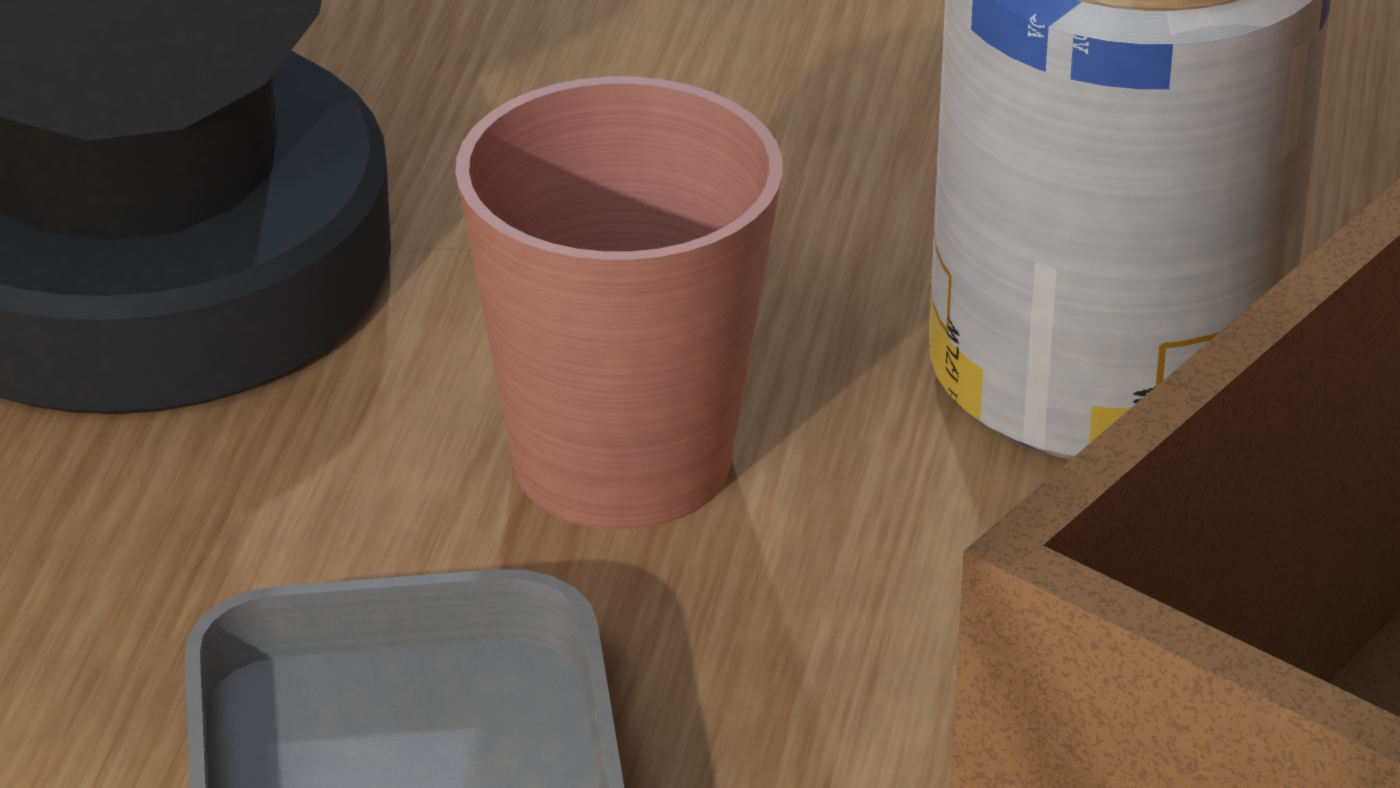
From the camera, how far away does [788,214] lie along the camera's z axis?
1.037 meters

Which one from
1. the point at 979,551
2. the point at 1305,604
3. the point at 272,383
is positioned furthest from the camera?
the point at 272,383

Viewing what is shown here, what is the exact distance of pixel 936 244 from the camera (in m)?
0.957

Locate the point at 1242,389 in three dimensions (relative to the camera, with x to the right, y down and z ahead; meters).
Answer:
(0.106, -0.001, 0.788)

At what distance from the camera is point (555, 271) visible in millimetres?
881

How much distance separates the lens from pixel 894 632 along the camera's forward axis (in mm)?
906

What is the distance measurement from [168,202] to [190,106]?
4.1 centimetres

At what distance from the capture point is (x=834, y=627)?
0.907 metres

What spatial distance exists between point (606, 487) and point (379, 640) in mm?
67

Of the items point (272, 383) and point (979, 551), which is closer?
point (979, 551)

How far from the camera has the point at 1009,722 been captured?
2.478 feet

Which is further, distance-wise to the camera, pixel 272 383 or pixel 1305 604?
pixel 272 383

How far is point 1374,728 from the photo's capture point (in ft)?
2.303

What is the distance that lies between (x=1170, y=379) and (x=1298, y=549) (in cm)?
7.9

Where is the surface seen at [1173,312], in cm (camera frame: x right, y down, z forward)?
(10.8, -1.9, 92.2)

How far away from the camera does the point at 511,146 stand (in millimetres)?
925

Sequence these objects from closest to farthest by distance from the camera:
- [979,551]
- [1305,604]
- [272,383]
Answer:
[979,551] → [1305,604] → [272,383]

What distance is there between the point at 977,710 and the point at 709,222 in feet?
0.694

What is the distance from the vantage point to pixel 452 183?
3.437ft

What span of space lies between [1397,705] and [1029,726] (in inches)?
6.27

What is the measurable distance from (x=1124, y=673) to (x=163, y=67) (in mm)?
304

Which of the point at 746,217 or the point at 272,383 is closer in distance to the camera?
the point at 746,217

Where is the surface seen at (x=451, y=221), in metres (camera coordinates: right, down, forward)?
(-0.064, -0.044, 1.034)
